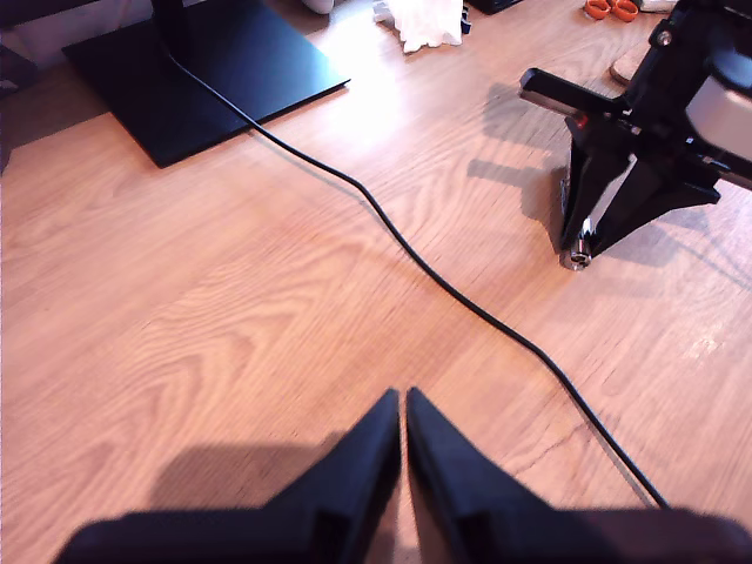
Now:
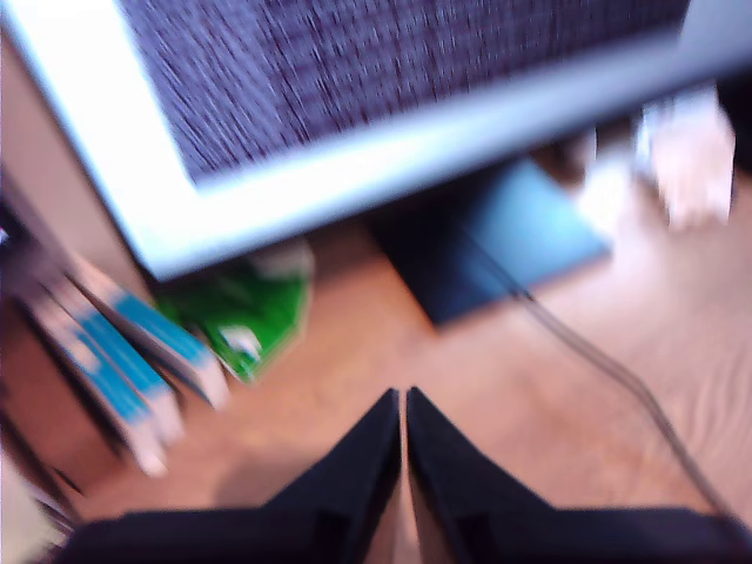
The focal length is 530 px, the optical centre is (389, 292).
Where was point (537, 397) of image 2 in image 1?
[265, 214]
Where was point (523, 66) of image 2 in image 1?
out of view
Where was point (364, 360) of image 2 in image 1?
[71, 202]
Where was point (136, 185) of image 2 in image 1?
out of view
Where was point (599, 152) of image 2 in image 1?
out of view
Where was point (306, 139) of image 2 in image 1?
out of view
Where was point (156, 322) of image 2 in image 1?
out of view
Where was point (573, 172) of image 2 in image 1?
[317, 11]
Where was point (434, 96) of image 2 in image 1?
out of view
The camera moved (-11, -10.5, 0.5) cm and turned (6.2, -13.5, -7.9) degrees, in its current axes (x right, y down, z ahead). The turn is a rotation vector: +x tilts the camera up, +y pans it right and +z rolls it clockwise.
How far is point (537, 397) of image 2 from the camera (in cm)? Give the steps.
In image 1: (265, 214)
Lens distortion: small
Corrected for the turn = (265, 214) rotated by (-6.2, 13.5, 7.9) degrees = (400, 266)
Shift in x = 400 − 537 = -137 px
Pixels from centre = 400 − 389 = 11 px
Depth = (focal length × move right − pixels from centre × move ahead) / shift = (530 × (-11) − 11 × 0.5) / (-137) = (-5830 − 5.5) / (-137) = -5835.5 / (-137) = 42.6 cm
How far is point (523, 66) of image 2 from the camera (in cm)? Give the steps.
In image 1: out of view, so can't triangulate
Depth ≈ 33.9 cm
